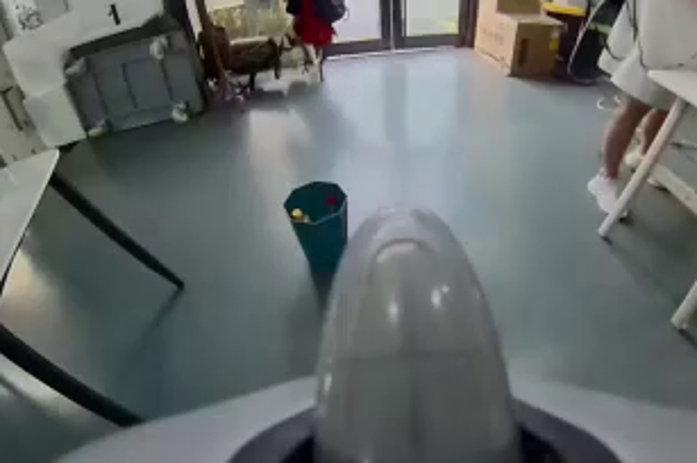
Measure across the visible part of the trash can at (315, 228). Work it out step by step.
Actual size ≈ 34.2 cm
Edges: (315, 182), (315, 273)
Apparent size = 273 - 182 = 91 px
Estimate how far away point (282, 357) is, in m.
1.004
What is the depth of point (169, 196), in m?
1.631
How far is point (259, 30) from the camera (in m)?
2.614
